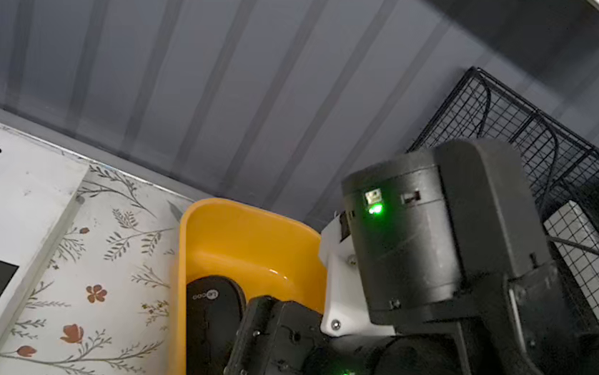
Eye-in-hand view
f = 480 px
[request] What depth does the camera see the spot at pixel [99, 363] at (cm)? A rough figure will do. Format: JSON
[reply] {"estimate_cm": 35}
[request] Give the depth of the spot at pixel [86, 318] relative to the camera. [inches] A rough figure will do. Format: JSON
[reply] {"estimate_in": 14}
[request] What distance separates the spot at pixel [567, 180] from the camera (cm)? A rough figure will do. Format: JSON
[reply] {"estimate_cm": 56}
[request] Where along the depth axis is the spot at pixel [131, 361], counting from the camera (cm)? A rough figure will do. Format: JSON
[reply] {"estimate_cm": 36}
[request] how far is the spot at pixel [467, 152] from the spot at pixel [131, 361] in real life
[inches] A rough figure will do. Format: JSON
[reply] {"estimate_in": 12}
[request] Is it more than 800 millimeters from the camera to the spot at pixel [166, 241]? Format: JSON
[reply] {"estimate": false}
